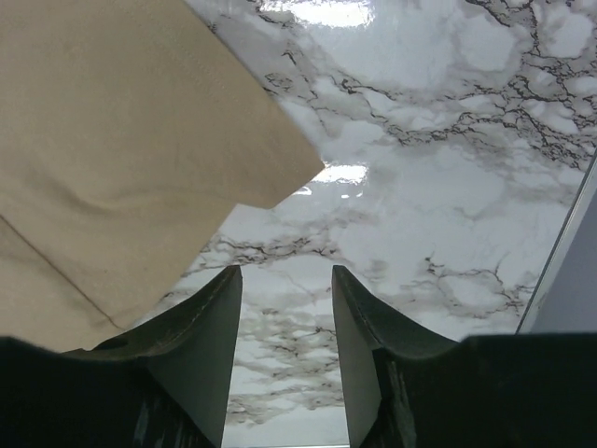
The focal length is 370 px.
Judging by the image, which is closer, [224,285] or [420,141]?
[224,285]

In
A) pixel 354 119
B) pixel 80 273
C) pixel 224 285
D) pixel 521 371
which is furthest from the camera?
pixel 80 273

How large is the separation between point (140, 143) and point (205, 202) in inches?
1.85

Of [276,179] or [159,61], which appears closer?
[159,61]

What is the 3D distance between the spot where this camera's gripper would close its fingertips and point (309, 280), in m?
0.10

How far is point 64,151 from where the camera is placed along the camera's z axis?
19.5cm

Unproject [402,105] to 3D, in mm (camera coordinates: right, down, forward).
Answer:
(56, -66, 200)

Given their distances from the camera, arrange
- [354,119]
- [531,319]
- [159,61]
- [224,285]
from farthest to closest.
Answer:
[531,319], [354,119], [159,61], [224,285]

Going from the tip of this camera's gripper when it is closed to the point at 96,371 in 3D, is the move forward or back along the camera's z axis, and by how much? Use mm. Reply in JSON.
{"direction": "back", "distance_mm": 104}

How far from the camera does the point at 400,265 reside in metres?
0.25

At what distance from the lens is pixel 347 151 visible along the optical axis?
0.21m

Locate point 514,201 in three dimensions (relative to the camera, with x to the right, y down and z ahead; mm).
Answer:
(137, -16, 232)

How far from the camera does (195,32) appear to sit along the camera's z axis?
176 mm

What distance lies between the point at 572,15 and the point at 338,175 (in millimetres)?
144

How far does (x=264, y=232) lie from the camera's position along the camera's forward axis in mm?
228

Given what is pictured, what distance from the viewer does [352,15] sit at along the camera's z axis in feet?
0.58

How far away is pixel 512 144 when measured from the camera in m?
0.21

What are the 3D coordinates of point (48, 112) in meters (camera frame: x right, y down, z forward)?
(-0.130, -0.058, 0.186)

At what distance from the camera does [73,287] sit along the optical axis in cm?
23.0

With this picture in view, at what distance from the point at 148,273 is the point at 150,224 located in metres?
0.04

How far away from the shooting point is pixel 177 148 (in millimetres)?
199

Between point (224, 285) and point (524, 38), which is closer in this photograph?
point (224, 285)

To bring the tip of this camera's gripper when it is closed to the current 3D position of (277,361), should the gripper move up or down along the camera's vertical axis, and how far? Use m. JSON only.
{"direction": "down", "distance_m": 0.084}

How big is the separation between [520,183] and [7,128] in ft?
0.96

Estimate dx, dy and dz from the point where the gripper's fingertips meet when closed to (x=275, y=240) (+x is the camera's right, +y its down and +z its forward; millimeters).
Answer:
(-10, -11, 82)

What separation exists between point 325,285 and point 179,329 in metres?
0.17

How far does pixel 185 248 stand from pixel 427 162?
15.6cm
